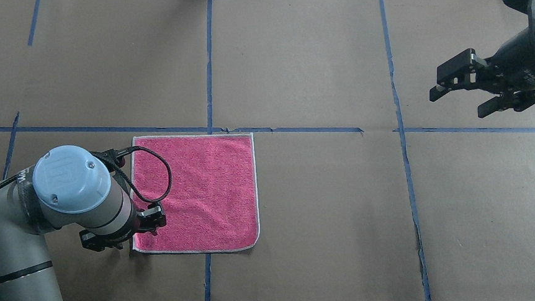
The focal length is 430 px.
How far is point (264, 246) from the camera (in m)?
0.813
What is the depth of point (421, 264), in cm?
79.9
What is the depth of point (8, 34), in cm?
97.8
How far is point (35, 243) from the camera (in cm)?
51.6
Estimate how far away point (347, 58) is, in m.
0.966
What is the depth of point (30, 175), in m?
0.512
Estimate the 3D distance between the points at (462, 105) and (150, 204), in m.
0.697
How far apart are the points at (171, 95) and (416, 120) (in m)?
0.515
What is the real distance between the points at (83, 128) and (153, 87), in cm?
17.1
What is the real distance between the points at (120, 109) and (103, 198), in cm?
43.4
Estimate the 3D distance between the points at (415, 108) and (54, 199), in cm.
76.1
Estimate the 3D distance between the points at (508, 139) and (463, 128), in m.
0.091
